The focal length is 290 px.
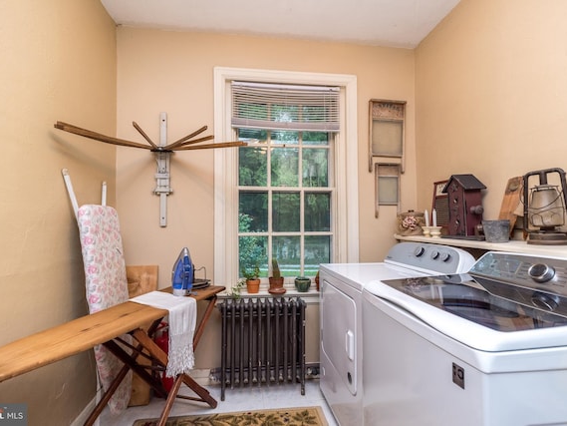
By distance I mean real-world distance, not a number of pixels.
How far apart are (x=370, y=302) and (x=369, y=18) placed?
212 cm

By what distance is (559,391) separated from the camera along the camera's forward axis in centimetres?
76

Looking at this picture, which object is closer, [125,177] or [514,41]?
[514,41]

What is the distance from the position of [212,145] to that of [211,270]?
0.99 meters

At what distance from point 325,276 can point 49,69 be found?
2.04m

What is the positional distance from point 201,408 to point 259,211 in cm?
152

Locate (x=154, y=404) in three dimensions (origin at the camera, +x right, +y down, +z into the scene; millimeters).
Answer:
(-929, 1379, 2092)

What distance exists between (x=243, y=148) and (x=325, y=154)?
0.74 metres

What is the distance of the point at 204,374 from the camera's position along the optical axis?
232 cm

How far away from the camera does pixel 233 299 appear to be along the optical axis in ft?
7.53

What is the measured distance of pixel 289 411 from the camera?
2.01 meters

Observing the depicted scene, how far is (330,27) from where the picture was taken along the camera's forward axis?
2361mm

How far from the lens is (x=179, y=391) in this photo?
87.3 inches

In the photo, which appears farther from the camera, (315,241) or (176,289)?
(315,241)

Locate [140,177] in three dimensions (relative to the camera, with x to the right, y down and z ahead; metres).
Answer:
(-1.15, -0.29, 2.31)

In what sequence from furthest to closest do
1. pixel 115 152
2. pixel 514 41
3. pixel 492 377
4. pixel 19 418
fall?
pixel 115 152
pixel 514 41
pixel 19 418
pixel 492 377

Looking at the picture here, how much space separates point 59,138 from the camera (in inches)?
63.8

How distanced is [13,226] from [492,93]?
270cm

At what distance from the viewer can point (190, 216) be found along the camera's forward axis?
2354 millimetres

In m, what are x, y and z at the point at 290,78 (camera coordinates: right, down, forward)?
(0.06, -1.13, 2.47)

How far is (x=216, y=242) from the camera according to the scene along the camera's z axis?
7.74 feet

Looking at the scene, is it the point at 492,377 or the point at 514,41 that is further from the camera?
the point at 514,41

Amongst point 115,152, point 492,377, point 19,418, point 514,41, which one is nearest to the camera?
point 492,377
